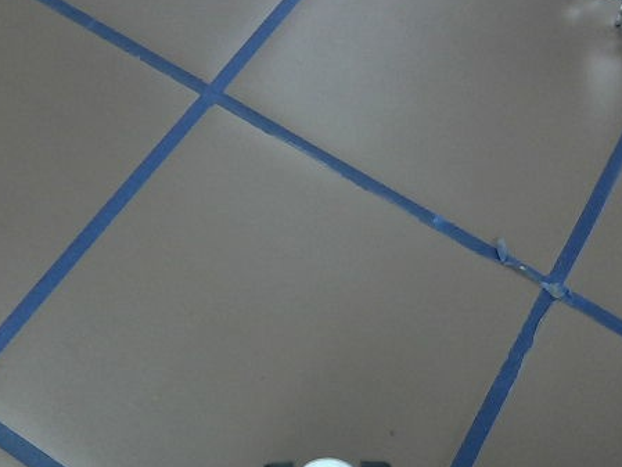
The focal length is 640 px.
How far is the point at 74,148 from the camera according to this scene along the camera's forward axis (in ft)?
1.294

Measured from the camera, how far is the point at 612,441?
1.161ft

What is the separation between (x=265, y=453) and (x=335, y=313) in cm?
8.8

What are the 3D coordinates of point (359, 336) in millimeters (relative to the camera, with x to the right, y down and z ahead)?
(27, 58, 363)

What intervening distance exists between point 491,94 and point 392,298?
16.7 centimetres

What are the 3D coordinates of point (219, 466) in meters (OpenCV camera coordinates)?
(-0.047, 0.120, 0.324)

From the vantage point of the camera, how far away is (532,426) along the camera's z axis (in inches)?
13.88

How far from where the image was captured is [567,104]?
1.483 feet

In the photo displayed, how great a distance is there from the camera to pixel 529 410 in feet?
1.167

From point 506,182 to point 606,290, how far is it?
3.49 inches

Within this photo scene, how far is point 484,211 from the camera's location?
0.408 metres

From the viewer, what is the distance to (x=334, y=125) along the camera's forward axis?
42.4 centimetres

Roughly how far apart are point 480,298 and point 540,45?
20.3 cm

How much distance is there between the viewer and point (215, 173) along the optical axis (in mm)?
398

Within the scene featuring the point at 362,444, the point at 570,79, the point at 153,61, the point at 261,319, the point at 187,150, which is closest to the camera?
the point at 362,444

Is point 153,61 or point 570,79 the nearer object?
point 153,61

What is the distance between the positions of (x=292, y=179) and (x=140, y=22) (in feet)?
0.516

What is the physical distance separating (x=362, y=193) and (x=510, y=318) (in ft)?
0.378

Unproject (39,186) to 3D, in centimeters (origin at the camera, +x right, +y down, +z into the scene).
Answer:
(-16.3, -2.8, 38.1)

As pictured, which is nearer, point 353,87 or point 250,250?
point 250,250

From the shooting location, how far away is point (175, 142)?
0.405 metres

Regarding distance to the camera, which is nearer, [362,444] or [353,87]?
[362,444]

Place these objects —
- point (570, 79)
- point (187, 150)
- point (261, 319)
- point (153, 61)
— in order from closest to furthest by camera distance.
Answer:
point (261, 319) < point (187, 150) < point (153, 61) < point (570, 79)
